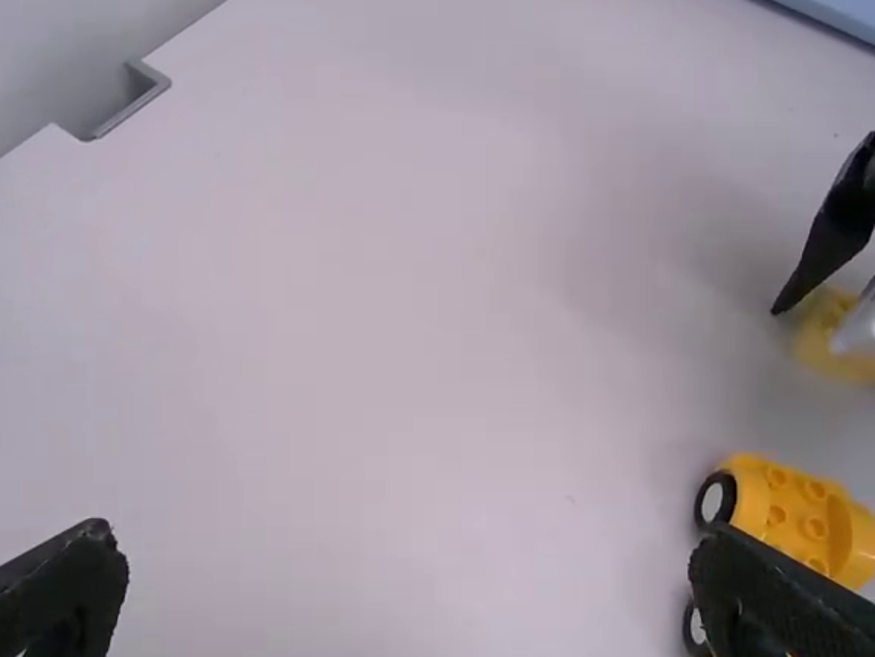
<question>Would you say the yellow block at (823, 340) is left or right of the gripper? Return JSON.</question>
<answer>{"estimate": "right"}</answer>
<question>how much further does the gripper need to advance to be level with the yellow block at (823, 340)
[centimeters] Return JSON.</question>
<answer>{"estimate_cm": 20.0}</answer>
